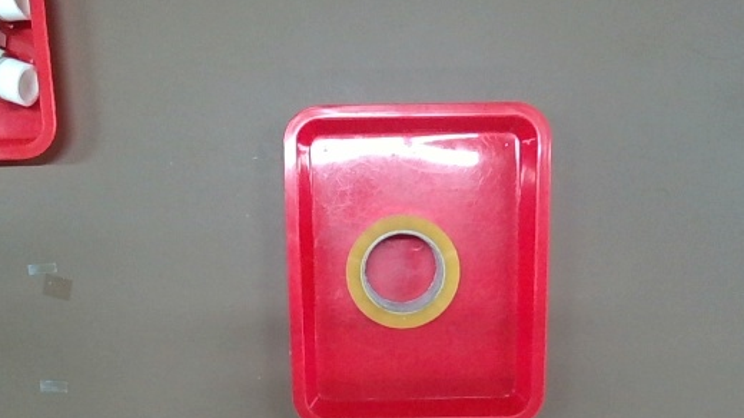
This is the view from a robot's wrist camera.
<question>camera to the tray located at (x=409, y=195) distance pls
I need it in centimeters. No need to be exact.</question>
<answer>The distance between the lens and the tray located at (x=409, y=195) is 58 centimeters.</answer>
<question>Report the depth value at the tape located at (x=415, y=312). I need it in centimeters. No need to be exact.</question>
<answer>The camera sees the tape located at (x=415, y=312) at a depth of 55 centimeters.</answer>
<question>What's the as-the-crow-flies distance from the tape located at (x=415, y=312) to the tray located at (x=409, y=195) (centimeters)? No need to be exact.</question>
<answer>The estimated distance from the tray located at (x=409, y=195) to the tape located at (x=415, y=312) is 13 centimeters.</answer>
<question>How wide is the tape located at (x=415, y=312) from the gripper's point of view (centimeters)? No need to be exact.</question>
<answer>The span of the tape located at (x=415, y=312) from edge to edge is 11 centimeters.</answer>
